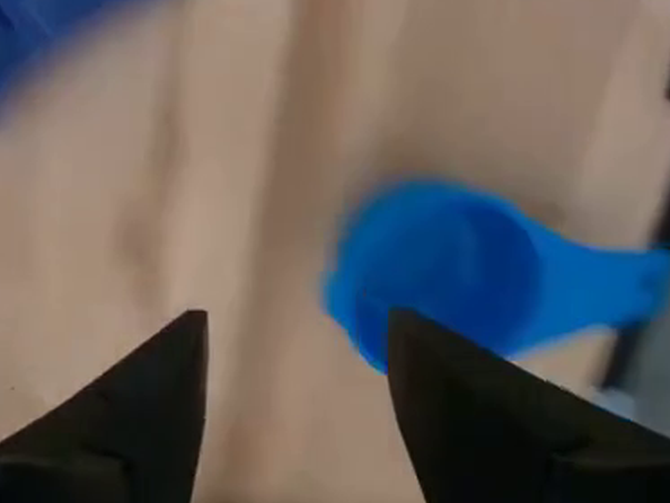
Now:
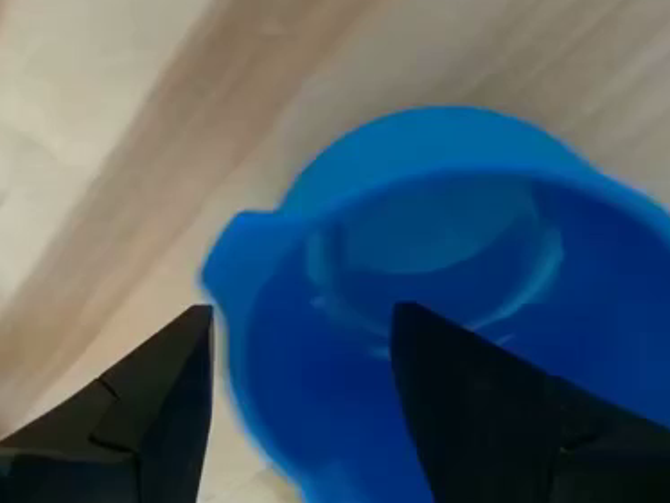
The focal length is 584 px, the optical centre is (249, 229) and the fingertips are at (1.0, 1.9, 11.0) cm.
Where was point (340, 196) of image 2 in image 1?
[367, 256]
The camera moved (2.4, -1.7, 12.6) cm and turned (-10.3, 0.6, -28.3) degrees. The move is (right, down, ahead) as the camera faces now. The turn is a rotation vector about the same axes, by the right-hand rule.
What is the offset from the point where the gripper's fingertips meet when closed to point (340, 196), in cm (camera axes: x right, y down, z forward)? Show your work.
Same point in image 1: (367, 256)
Lens distortion: too large to triangulate
Estimated depth ≈ 9.0 cm
Right of the camera = (x − centre x) × depth / focal length = (340 − 249) × 9.0 / 584 = 1.4 cm
Down from the camera = (y − centre y) × depth / focal length = (196 − 229) × 9.0 / 584 = -0.5 cm
Offset = (right, down, depth) − fingertips = (1.4, -0.5, 9.0) − (1.0, 1.9, 11.0) = (0.4, -2.4, -2.0) cm
Would closing now pinch that exact spot? no
